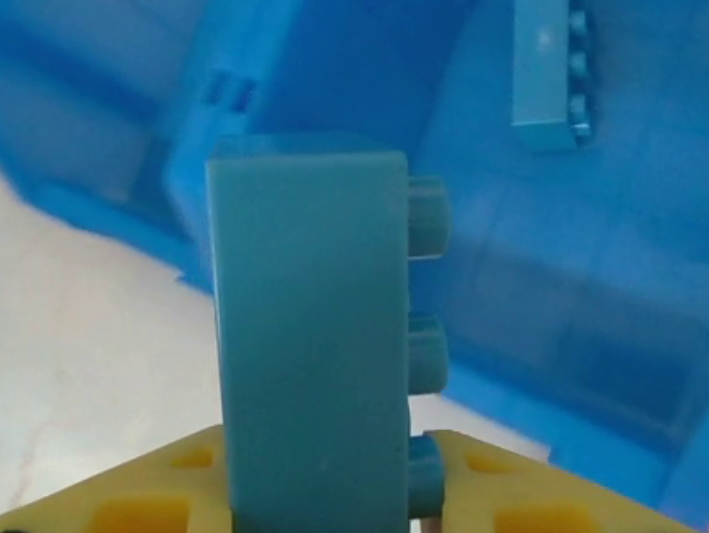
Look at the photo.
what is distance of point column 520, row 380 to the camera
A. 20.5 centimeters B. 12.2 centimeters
A
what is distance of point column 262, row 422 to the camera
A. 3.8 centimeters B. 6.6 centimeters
B
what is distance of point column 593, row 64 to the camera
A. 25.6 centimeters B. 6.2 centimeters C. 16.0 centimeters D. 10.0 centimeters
A
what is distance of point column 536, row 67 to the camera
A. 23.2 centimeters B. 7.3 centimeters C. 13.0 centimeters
A
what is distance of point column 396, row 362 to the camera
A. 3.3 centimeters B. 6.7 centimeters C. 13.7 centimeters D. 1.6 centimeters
B
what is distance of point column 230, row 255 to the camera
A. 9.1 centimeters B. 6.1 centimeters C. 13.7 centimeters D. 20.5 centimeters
B
